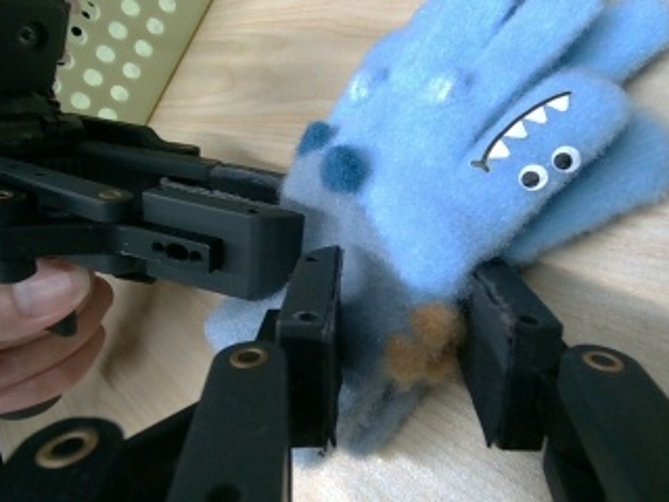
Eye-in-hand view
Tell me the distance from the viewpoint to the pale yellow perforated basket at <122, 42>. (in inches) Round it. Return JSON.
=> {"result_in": 10}
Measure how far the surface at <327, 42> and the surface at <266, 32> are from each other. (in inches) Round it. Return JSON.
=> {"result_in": 2}
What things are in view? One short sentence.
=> A blue fuzzy glove, black grippers, part of a hand and a pale perforated basket are on or above a wooden surface.
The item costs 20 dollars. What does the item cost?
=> 20 dollars
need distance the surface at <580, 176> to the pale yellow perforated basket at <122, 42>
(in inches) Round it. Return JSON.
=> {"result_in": 10}
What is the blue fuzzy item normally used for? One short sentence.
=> It is worn on a hand to keep it warm.
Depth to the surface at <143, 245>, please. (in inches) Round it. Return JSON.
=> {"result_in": 5}
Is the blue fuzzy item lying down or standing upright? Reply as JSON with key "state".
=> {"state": "lying down"}
